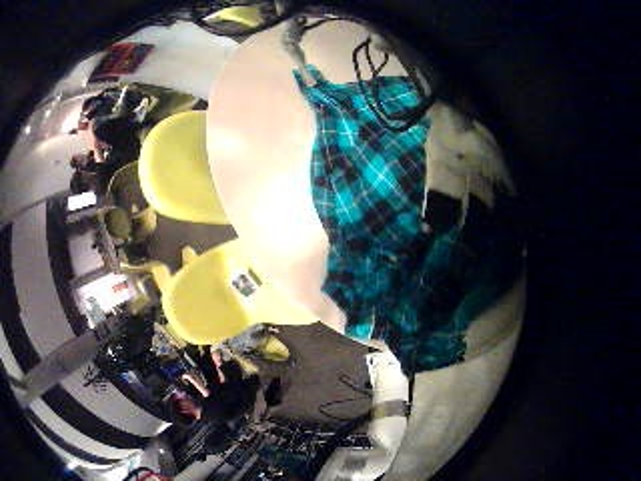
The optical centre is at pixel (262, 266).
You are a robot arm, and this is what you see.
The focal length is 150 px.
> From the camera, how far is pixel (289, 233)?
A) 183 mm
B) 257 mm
B) 257 mm
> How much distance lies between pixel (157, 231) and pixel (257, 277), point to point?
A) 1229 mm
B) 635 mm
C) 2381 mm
C) 2381 mm
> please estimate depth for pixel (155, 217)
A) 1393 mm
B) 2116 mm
B) 2116 mm
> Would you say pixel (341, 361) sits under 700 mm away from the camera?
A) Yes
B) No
B) No
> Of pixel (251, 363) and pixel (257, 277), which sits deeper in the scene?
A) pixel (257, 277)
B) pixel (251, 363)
B) pixel (251, 363)
